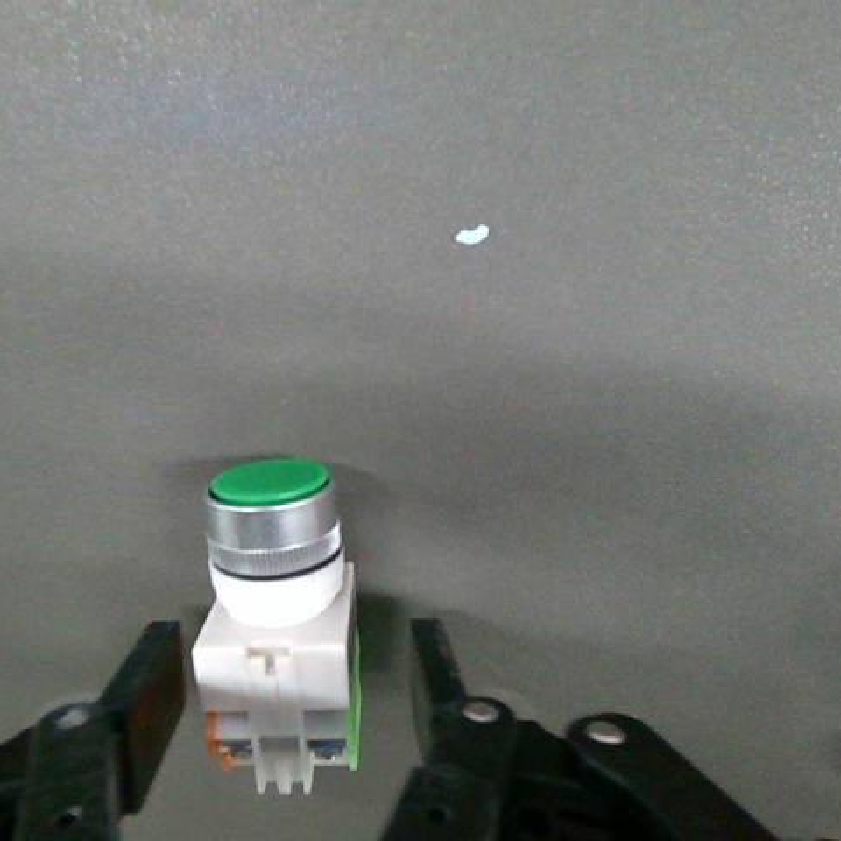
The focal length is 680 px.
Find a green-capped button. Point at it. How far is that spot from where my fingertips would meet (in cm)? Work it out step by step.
Where the fingertips would meet: at (297, 684), depth ≈ 16.4 cm
Green-capped button: at (277, 480), depth ≈ 14.0 cm
Forward = object depth − fingertip depth = 14.0 − 16.4 = -2.4 cm
Right of the fingertips ≈ -0.2 cm
Down from the fingertips ≈ -5.1 cm
Total distance = √(forward² + right² + down²) = √((-2.4)² + (-0.2)² + (-5.1)²) = 5.6 cm
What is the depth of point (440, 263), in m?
0.144
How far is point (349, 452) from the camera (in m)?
0.157
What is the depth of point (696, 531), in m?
0.157
